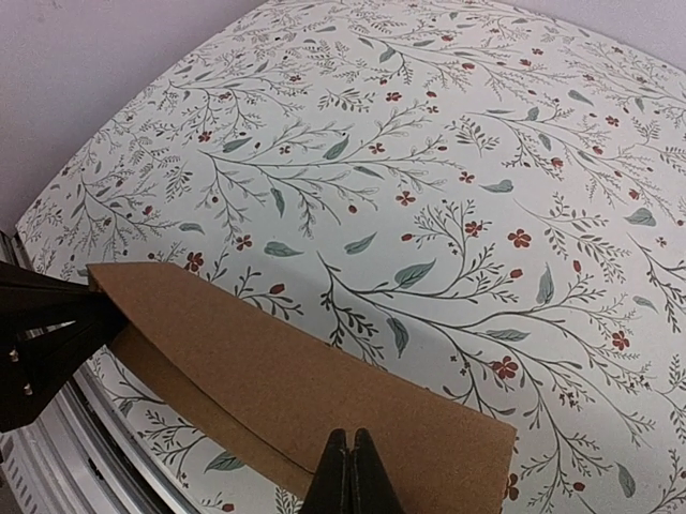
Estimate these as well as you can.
Prompt: Is the spot at pixel (481,88) further back in the scene than the spot at pixel (54,458)? (Y/N)
Response: Y

Prompt: What's the distance to the spot at pixel (590,99) from the camera position? In cm, please.
Response: 31.1

Prompt: The spot at pixel (220,36) vs the spot at pixel (588,372): is the first one nearer the camera? (Y/N)
Response: N

Prompt: Relative to the camera, is the spot at pixel (294,268) nearer than the spot at pixel (50,164)? (Y/N)
Response: Y

